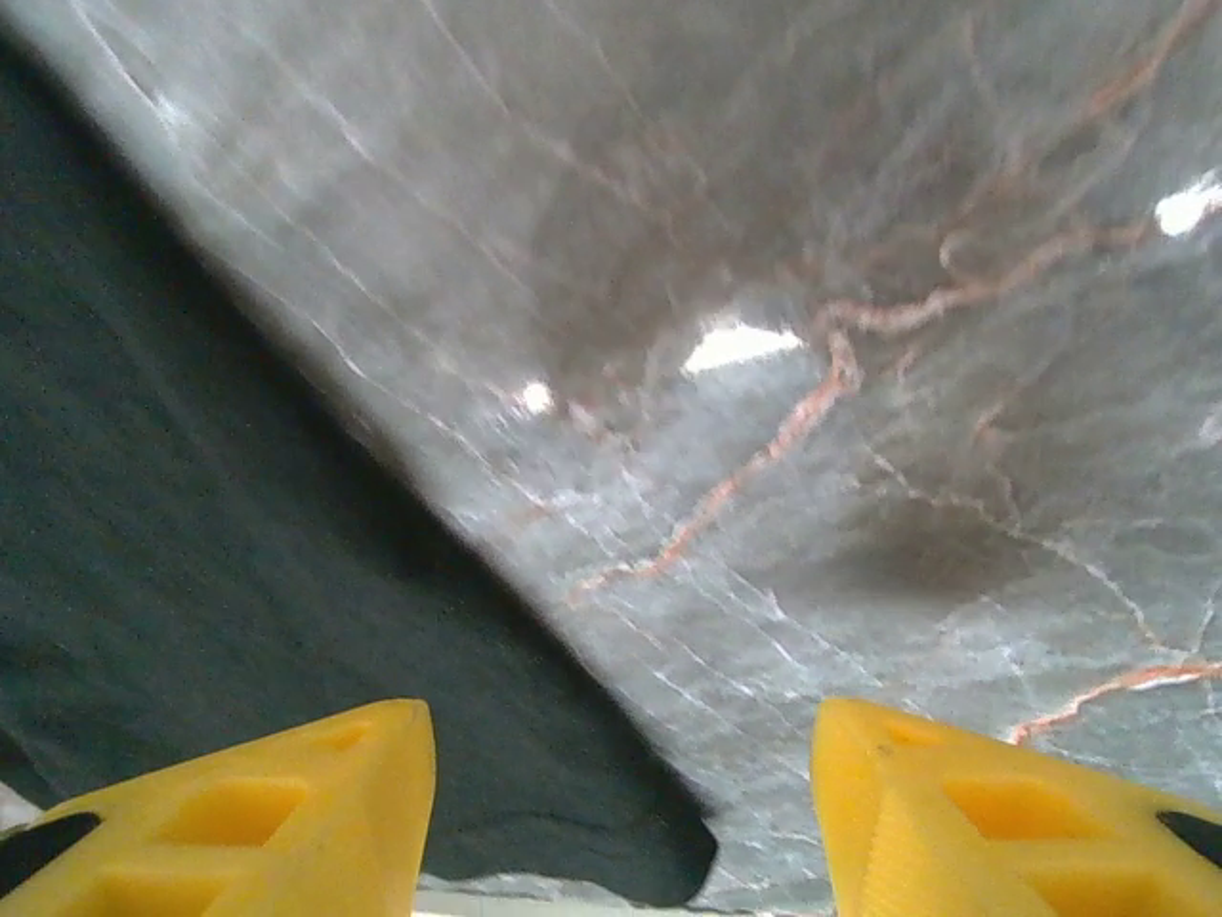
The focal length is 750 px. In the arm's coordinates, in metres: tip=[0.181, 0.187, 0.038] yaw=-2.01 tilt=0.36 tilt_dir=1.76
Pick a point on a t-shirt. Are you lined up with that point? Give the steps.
T-shirt: pixel (172, 574)
Going straight down, the gripper lands at: (671, 585)
Offset right in the picture ≈ -0.095 m
Offset up in the picture ≈ -0.019 m
Picture right, in the arm's axes = (cos(yaw), sin(yaw)) = (cos(-2.01), sin(-2.01)) = (-0.425, -0.905)
Picture up, in the arm's axes = (-sin(yaw), cos(yaw)) = (0.905, -0.425)
Move = offset right × picture right + offset up × picture up = -0.095 × (-0.425, -0.905) + (-0.019) × (0.905, -0.425) = (0.023, 0.094) m
New position = tip + move = (0.181, 0.187) + (0.023, 0.094) = (0.204, 0.281) m
Length of the move = √(0.023² + 0.094²) = 0.097 m
Lined up (within 0.02 m)? 0.097 ≥ 0.02, so no
